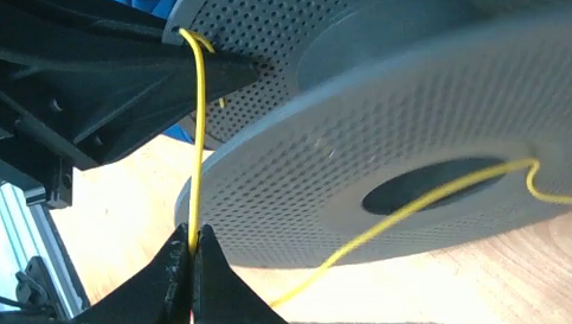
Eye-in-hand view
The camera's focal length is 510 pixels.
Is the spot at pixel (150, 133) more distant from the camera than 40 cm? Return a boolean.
false
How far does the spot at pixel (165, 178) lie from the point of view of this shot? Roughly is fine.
47 cm
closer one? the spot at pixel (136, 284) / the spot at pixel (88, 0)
the spot at pixel (136, 284)
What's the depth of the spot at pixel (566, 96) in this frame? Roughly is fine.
16 cm
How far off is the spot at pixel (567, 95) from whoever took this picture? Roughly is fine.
15 cm
